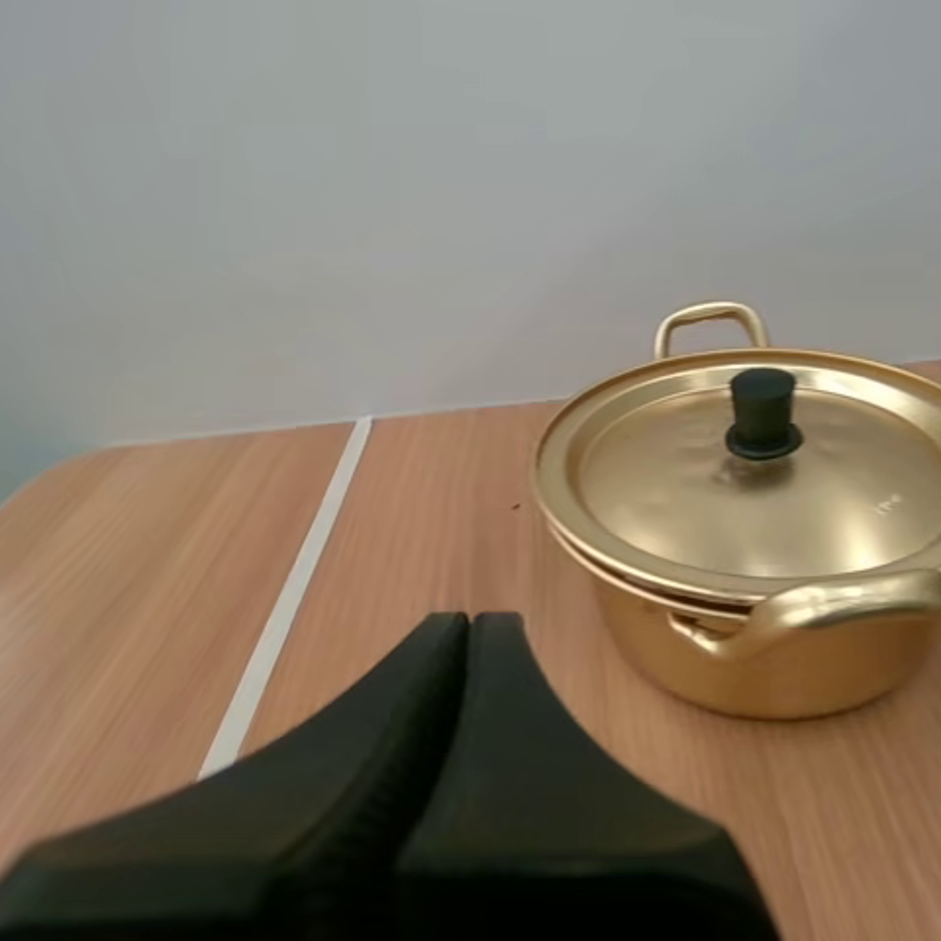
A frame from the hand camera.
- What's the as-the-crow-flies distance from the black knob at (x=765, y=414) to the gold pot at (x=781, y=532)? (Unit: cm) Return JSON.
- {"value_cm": 4.3}
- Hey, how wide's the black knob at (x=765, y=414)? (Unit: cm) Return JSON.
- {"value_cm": 2.0}
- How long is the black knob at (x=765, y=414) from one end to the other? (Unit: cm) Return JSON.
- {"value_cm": 3.2}
